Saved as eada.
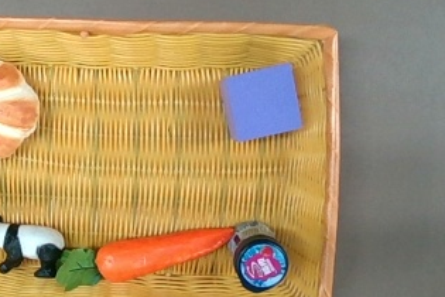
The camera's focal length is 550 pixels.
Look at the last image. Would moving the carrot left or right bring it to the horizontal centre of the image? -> right
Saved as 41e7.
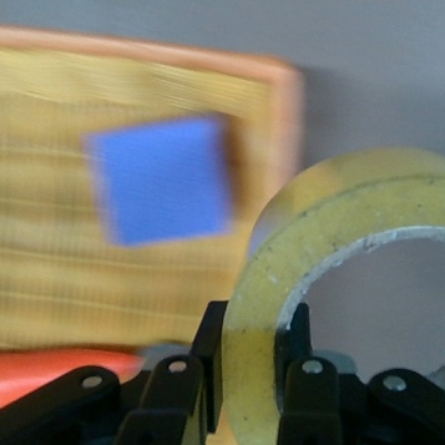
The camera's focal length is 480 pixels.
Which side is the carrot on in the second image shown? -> left
